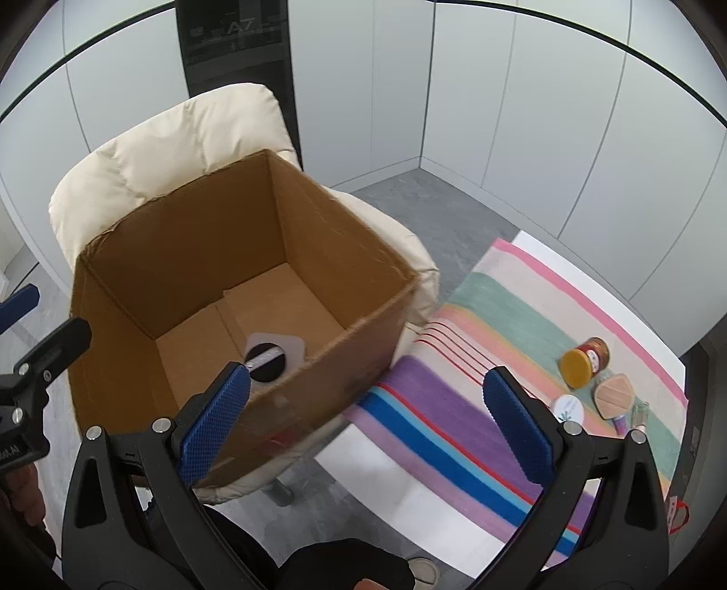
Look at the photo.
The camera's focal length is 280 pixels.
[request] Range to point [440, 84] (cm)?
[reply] 110 cm.
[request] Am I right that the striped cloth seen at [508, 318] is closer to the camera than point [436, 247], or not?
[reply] Yes.
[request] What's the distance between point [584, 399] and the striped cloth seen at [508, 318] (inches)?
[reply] 7 in.
